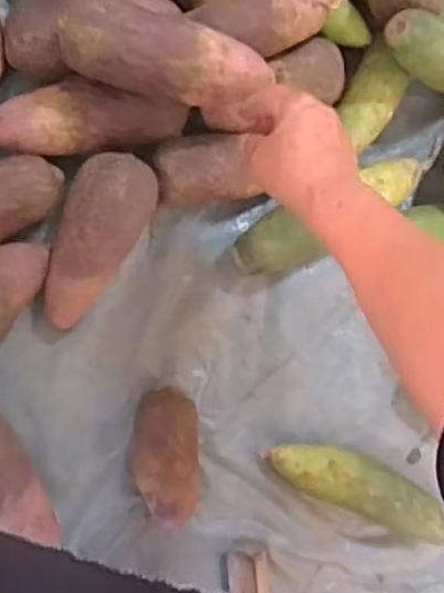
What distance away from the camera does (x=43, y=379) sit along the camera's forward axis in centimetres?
64.8

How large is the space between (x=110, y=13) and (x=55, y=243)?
21.0 cm

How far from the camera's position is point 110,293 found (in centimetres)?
66.7

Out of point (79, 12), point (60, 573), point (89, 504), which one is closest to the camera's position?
point (60, 573)

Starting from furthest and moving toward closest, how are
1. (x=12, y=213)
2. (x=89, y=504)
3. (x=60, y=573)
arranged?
(x=89, y=504), (x=12, y=213), (x=60, y=573)

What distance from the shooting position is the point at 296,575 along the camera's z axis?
71.2cm

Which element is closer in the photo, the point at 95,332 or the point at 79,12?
the point at 79,12

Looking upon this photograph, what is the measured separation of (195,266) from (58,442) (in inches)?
8.41

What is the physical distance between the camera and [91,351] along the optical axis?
0.663m

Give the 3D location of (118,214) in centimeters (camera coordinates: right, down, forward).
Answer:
(-9.2, -7.3, 60.4)

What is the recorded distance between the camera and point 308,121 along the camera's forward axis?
48.2cm

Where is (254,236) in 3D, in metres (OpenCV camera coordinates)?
(0.029, -0.058, 0.663)

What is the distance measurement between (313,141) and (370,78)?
0.246m

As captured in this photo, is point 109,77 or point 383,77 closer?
point 109,77

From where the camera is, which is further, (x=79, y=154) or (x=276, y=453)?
(x=276, y=453)

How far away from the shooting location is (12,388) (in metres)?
0.642

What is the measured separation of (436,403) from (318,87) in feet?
1.280

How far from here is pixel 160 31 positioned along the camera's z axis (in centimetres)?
55.1

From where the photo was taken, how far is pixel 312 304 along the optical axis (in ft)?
2.379

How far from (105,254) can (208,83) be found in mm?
172

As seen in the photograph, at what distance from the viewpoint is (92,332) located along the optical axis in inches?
26.12

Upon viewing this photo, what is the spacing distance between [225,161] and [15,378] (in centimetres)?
28.1

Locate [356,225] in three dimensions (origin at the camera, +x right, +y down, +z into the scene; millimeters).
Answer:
(79, -43, 424)
